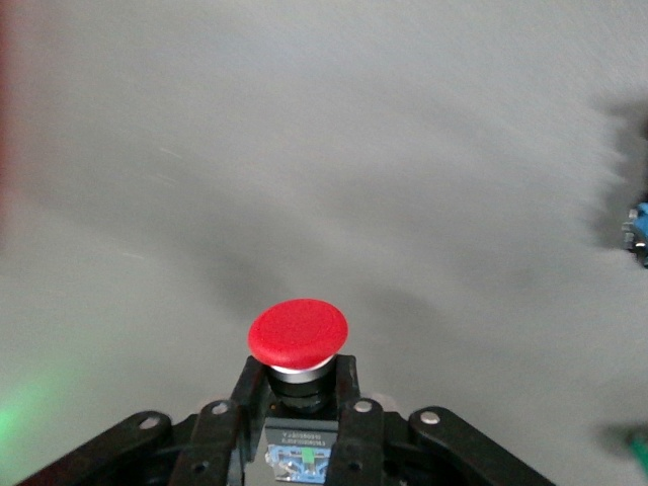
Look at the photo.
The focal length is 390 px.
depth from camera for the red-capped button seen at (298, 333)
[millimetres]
144 millimetres.

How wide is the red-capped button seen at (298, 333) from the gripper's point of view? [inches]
1.4 inches.

